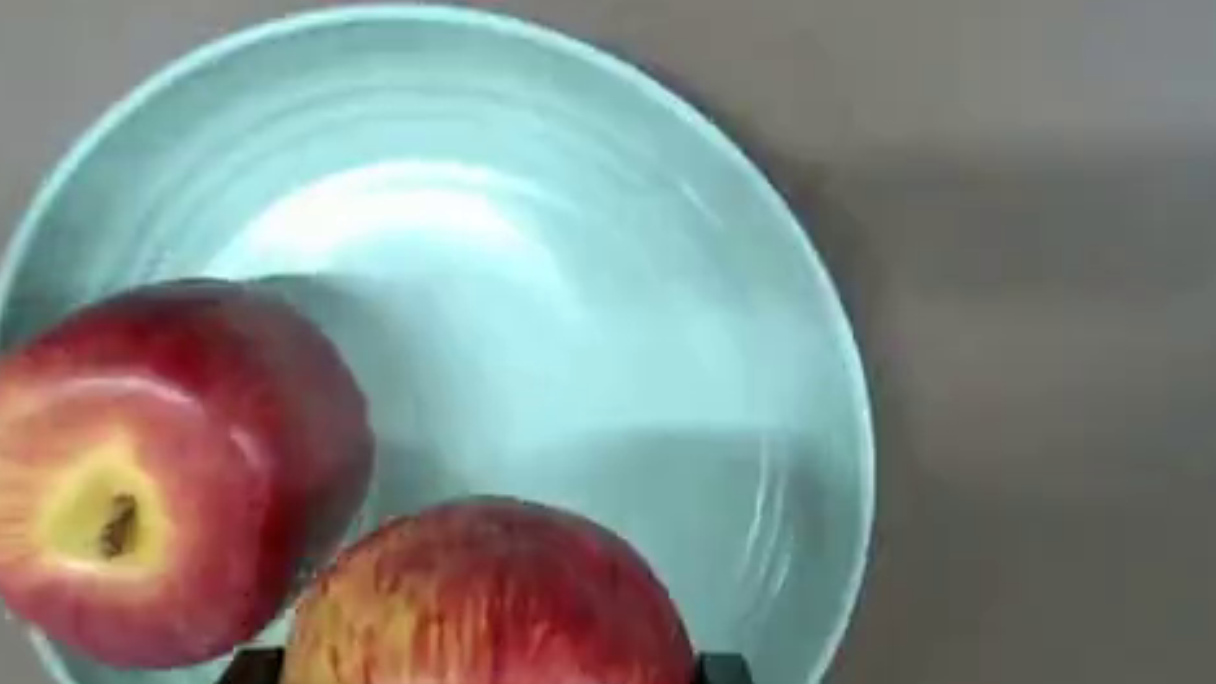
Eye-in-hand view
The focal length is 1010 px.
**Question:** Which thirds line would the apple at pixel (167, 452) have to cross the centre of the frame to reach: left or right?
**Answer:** Right.

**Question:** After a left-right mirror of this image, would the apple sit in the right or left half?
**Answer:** Right.

